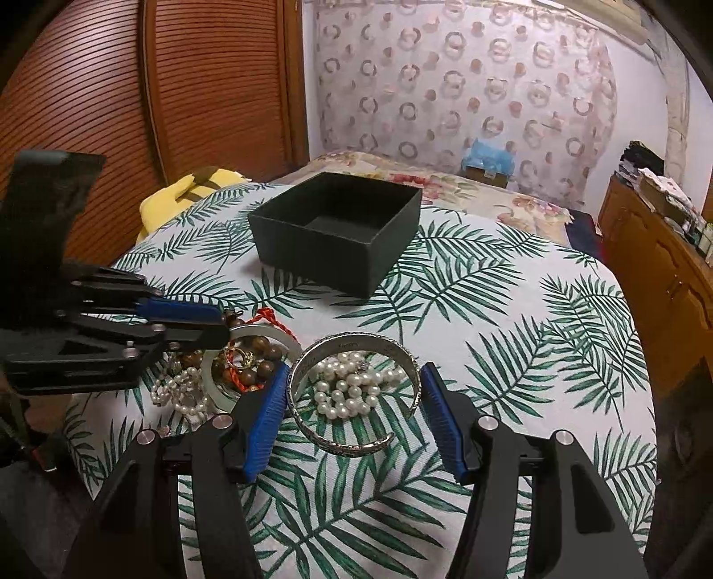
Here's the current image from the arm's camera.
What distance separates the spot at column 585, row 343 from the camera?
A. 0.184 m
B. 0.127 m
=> A
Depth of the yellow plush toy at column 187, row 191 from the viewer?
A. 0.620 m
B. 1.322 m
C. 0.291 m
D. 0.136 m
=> A
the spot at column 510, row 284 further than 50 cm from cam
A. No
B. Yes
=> A
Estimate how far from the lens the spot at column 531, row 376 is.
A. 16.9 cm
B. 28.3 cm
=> A
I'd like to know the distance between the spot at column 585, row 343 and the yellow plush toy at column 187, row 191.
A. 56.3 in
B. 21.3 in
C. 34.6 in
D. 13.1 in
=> C
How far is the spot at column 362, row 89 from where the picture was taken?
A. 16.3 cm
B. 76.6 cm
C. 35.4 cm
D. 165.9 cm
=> D
